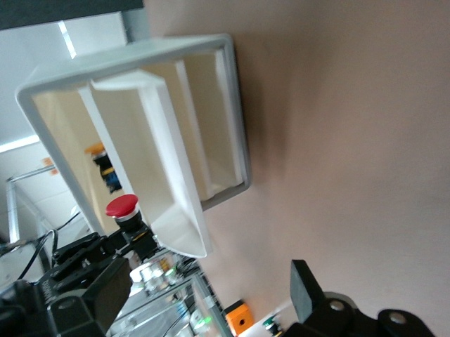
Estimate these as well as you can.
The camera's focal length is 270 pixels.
the red button at (121, 206) left or right of hand:
left
approach-axis distance from the fingertips to the red button at (121, 206):
8.4 in
